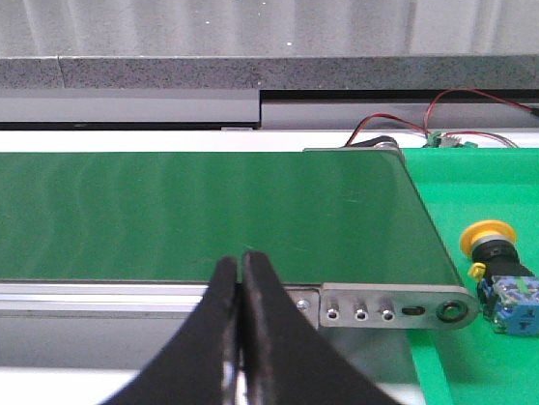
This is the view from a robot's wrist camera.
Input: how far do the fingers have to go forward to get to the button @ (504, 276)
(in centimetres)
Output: 16.9 cm
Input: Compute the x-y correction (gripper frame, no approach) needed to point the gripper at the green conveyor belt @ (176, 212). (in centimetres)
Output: Left: 4.7 cm, down: 7.3 cm
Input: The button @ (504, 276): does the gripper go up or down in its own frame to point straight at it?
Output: Down
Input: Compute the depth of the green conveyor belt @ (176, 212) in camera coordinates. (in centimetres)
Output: 31.9 cm
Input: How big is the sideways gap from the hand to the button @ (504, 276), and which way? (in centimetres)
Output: Right: 16.8 cm
